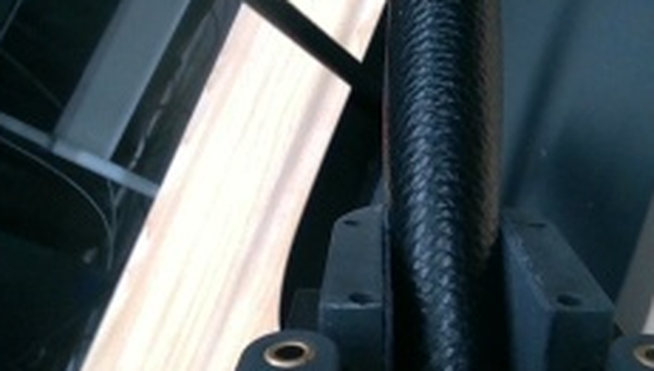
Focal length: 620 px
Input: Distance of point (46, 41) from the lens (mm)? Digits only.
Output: 1661
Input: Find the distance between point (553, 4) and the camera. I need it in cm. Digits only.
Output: 27.6
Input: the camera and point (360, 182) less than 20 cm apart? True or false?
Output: false
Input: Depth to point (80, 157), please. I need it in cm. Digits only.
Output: 151.0
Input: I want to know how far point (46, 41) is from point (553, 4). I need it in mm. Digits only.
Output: 1632
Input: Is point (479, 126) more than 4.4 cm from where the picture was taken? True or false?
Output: true
